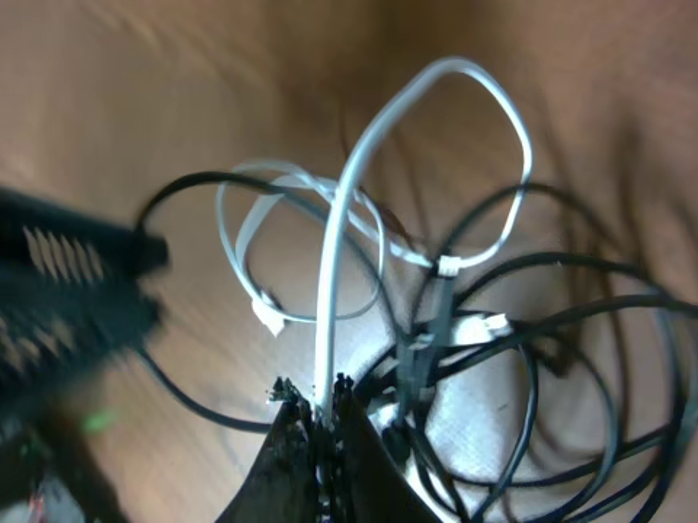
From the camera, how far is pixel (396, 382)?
About 288 mm
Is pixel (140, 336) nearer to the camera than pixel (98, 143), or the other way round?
Pixel (140, 336)
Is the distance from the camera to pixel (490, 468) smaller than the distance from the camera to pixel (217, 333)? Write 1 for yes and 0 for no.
1
